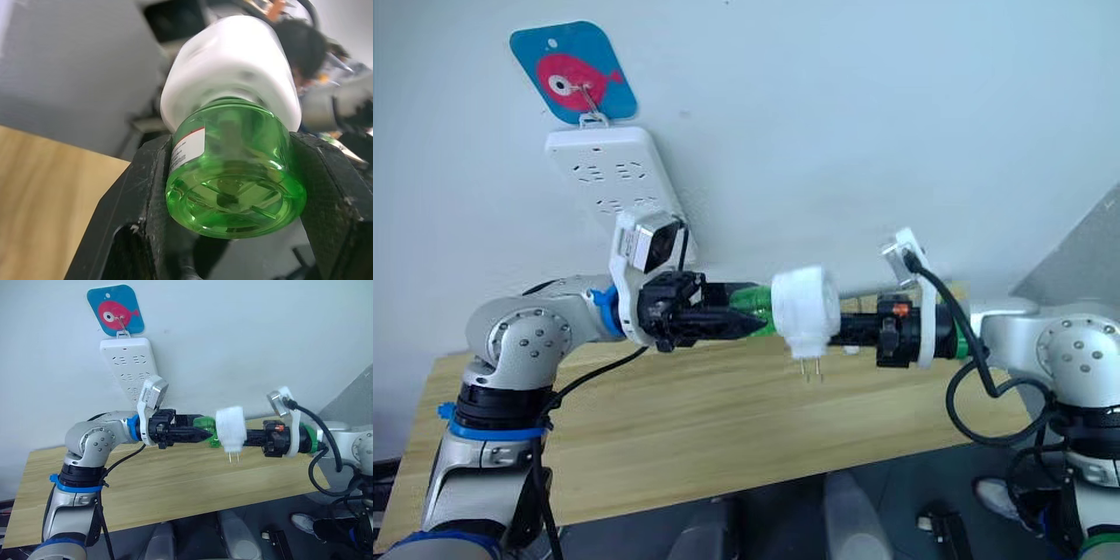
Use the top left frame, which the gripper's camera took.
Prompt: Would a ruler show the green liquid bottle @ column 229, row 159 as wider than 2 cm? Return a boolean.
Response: true

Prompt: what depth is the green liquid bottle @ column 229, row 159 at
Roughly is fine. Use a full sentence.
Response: The green liquid bottle @ column 229, row 159 has a depth from the camera of 7 cm.

